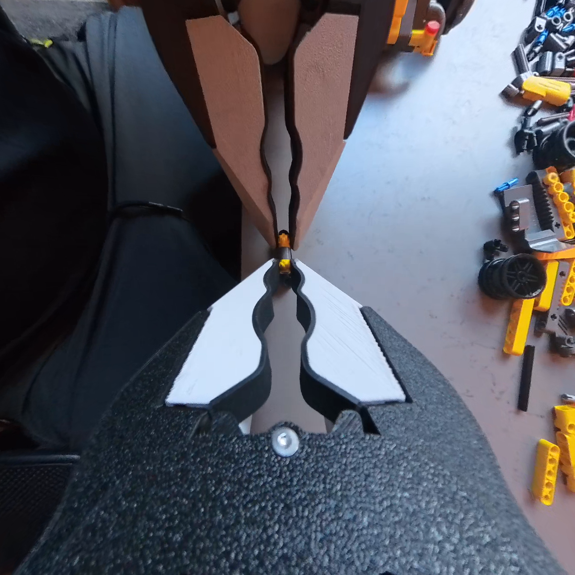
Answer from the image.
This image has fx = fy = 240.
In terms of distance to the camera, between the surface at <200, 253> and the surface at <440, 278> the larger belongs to the surface at <200, 253>.
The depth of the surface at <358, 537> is 4.0 centimetres.
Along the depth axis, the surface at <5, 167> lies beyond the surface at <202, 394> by 9.6 centimetres.
